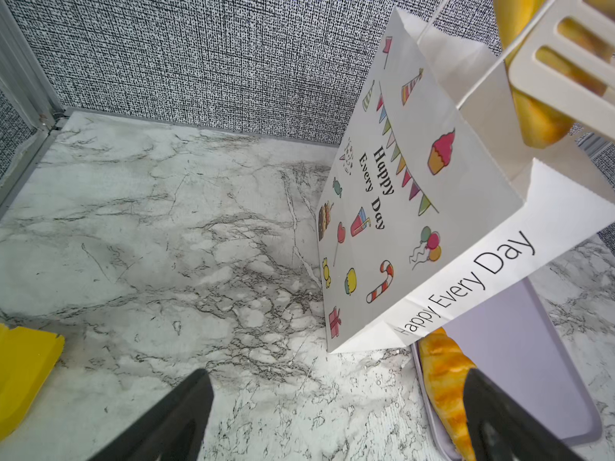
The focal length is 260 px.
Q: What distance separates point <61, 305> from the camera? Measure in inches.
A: approximately 12.1 in
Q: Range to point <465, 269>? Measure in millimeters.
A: approximately 179 mm
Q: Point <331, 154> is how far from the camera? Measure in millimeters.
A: approximately 534 mm
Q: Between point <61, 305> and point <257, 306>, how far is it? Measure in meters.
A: approximately 0.203 m
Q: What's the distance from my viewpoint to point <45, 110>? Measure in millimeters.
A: approximately 472 mm
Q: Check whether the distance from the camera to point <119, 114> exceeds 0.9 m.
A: no
